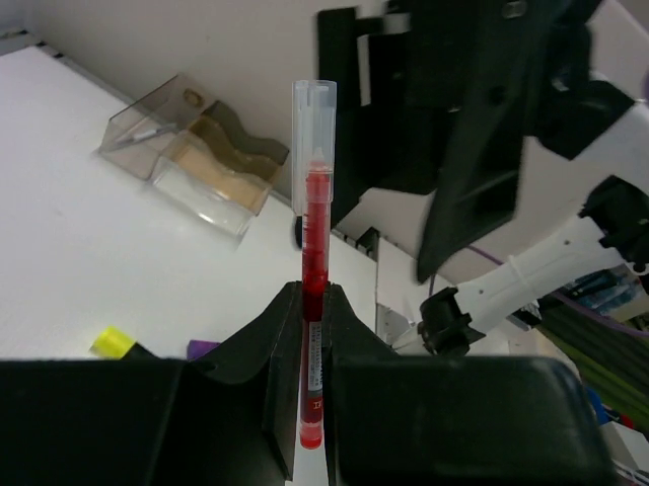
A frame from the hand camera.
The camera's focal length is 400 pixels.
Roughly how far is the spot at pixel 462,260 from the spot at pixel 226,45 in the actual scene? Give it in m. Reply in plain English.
The segment joining the spot at pixel 462,260 and the spot at pixel 226,45 has a length of 0.650 m.

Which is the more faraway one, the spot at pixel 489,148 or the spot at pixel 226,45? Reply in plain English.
Seen from the camera, of the spot at pixel 489,148 and the spot at pixel 226,45 the further one is the spot at pixel 226,45.

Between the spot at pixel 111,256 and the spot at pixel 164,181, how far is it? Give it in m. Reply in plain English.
A string stretched from the spot at pixel 164,181 to the spot at pixel 111,256 would measure 0.170 m.

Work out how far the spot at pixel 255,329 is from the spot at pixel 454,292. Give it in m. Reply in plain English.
The Euclidean distance from the spot at pixel 255,329 to the spot at pixel 454,292 measures 0.504 m.

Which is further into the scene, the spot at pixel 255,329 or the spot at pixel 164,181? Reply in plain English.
Of the spot at pixel 255,329 and the spot at pixel 164,181, the one sitting further away is the spot at pixel 164,181.

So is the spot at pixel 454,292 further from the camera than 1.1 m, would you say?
nope

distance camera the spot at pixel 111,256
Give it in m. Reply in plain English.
From where the picture was taken, the spot at pixel 111,256 is about 0.476 m away.

